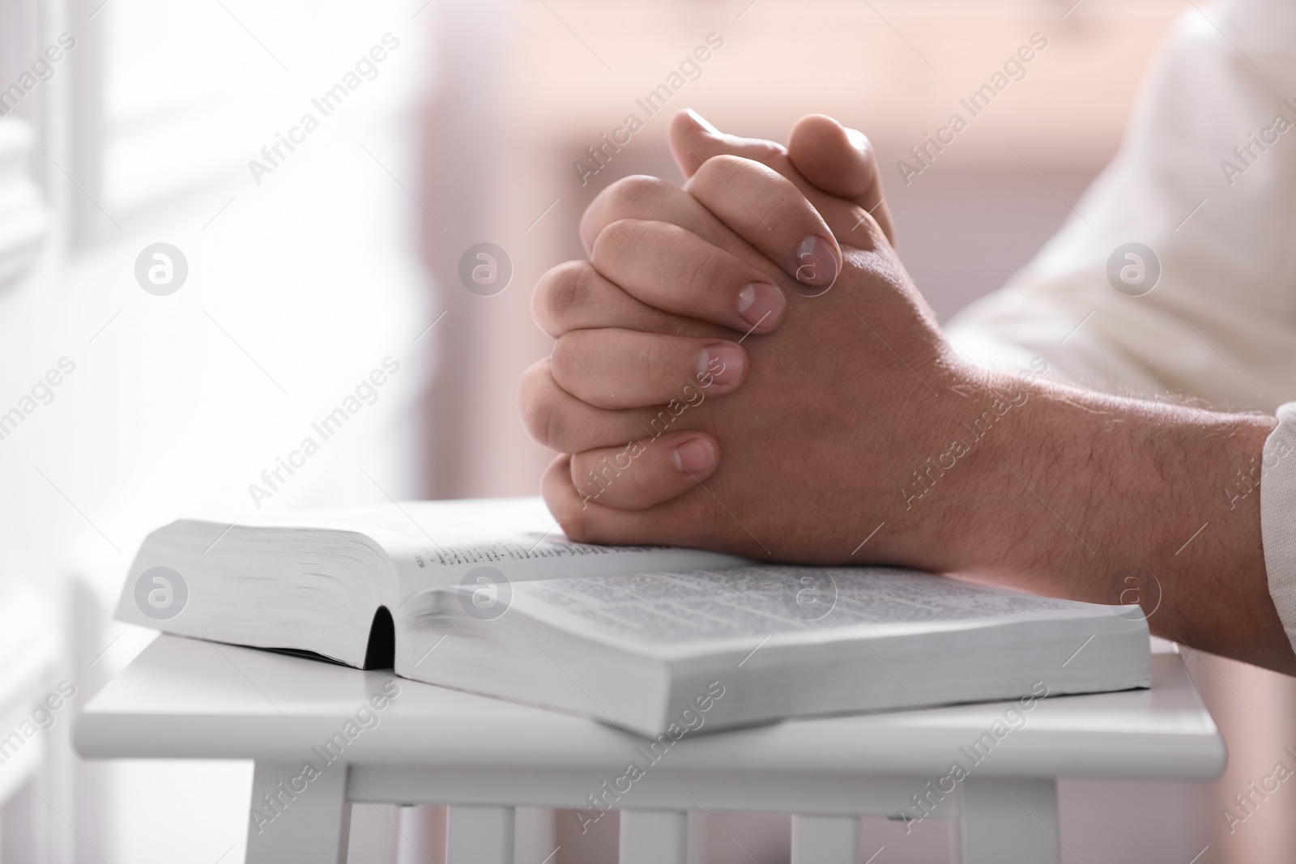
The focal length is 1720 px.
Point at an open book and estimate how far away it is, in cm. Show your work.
Position in the image: (615, 615)
Endpoints: (133, 576), (1144, 670)
Apparent size = √((1144 - 133)² + (670 - 576)²) = 1015 px
Actual size ≈ 27.0 cm
Distance = focal length × actual size / apparent size = 1720 × 27.0 / 1015 = 45.8 cm
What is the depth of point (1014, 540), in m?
0.535
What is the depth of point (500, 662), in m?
0.441
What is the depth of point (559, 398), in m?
0.557
